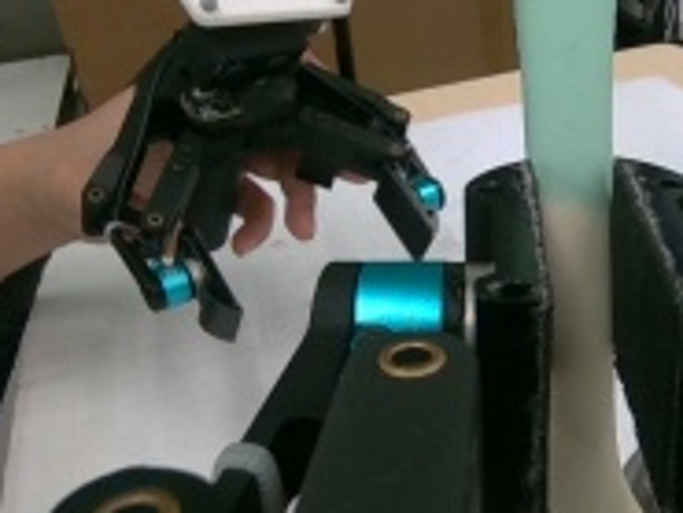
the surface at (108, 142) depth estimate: 369 mm
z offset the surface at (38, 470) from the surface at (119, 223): 87 mm
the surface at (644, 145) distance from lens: 565 mm
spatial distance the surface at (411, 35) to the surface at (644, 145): 1628 mm
